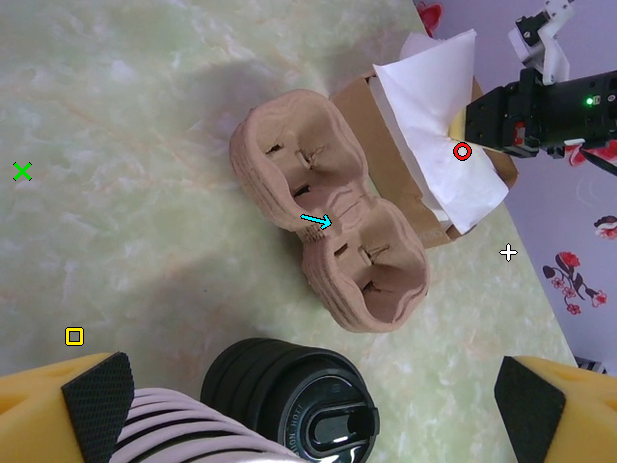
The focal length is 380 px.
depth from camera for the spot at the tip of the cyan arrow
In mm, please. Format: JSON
{"answer_mm": 310}
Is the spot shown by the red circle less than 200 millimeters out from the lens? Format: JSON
{"answer": false}
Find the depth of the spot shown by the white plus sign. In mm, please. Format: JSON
{"answer_mm": 567}
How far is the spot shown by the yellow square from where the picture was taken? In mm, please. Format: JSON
{"answer_mm": 257}
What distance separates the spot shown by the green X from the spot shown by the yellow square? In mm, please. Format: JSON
{"answer_mm": 120}
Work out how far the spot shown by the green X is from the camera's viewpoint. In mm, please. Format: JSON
{"answer_mm": 262}
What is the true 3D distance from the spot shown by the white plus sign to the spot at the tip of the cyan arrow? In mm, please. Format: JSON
{"answer_mm": 385}
